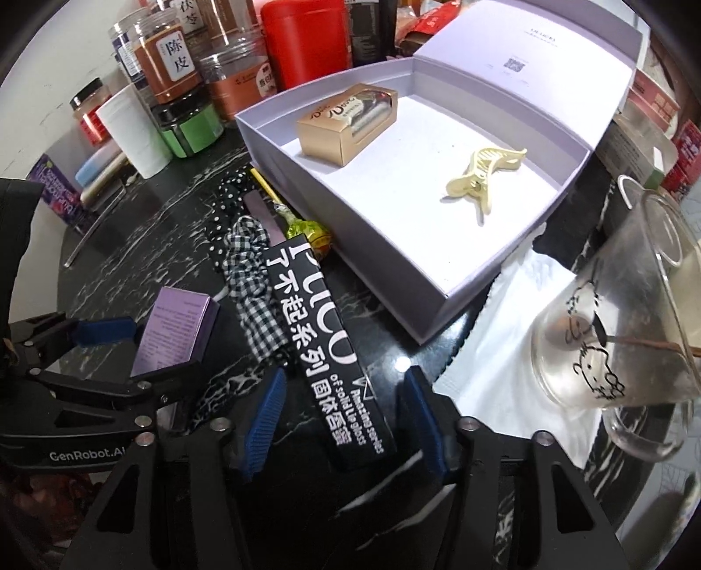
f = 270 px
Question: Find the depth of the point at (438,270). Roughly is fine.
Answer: 16 cm, roughly.

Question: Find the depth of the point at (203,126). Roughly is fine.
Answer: Roughly 23 cm from the viewpoint.

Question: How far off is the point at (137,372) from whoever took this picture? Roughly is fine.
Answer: The depth is 14 cm.

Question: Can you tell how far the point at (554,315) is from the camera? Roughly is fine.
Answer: The camera is 11 cm from the point at (554,315).

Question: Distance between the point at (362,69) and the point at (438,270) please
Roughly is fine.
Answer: Around 22 cm.

